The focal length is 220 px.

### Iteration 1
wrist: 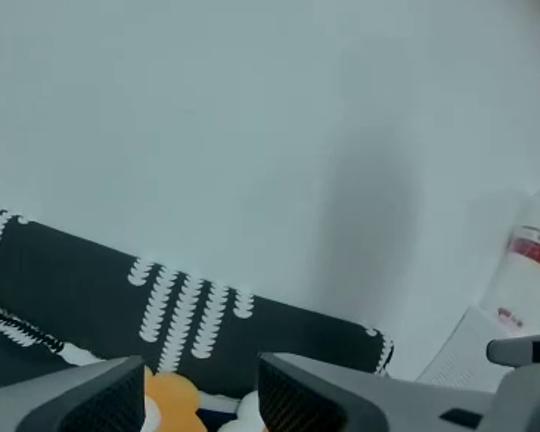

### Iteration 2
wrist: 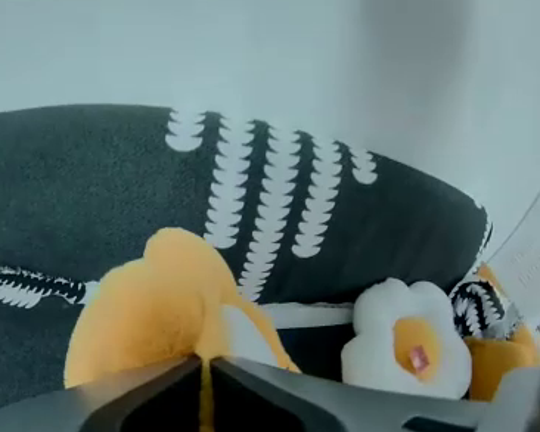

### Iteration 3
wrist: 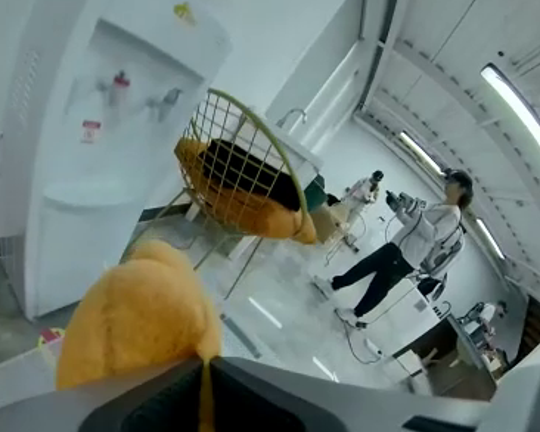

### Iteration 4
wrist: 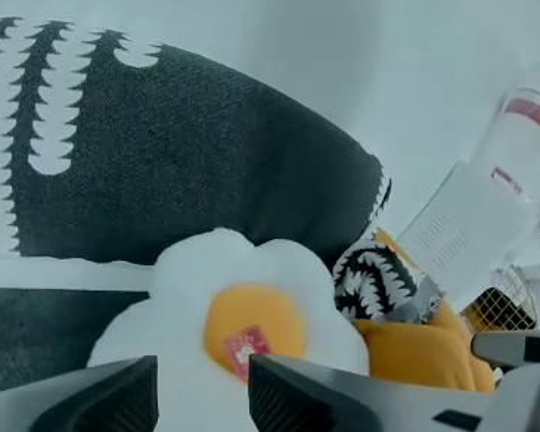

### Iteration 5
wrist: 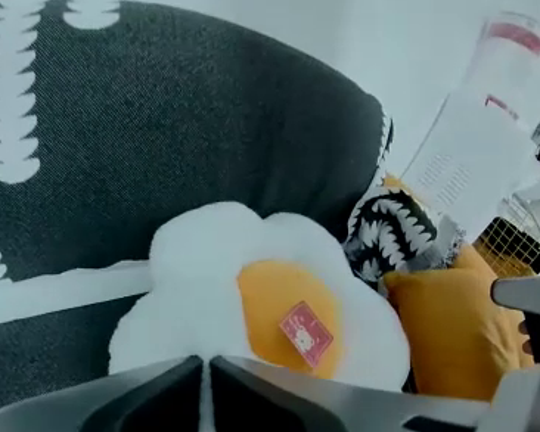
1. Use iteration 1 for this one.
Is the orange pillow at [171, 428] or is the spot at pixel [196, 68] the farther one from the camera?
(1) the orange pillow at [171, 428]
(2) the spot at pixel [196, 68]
2
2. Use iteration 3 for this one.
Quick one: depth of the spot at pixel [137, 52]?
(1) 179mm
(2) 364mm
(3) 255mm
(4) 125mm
3
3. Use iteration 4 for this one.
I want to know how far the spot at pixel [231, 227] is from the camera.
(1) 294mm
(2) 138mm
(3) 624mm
1
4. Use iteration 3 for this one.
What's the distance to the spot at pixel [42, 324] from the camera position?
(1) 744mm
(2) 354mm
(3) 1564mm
2
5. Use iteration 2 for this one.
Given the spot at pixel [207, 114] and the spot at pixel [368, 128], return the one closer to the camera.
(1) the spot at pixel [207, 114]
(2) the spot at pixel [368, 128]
1
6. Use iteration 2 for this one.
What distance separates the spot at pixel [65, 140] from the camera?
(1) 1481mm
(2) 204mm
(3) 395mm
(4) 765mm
2
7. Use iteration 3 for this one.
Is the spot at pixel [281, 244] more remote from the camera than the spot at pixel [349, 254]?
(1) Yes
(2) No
2
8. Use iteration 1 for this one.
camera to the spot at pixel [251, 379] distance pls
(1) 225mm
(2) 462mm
2
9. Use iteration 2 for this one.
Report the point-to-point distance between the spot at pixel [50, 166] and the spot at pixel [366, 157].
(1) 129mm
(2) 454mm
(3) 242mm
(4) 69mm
2
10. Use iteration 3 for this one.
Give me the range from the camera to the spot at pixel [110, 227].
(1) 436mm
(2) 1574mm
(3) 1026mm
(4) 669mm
1
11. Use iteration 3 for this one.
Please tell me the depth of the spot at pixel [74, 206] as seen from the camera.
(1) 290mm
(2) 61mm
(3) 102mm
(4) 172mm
1
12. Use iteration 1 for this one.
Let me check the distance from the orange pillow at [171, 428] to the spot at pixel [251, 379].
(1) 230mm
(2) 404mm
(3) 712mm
1
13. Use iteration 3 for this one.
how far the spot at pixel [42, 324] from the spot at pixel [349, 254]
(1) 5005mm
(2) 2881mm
1
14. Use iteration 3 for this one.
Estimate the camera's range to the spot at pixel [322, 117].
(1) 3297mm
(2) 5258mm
1
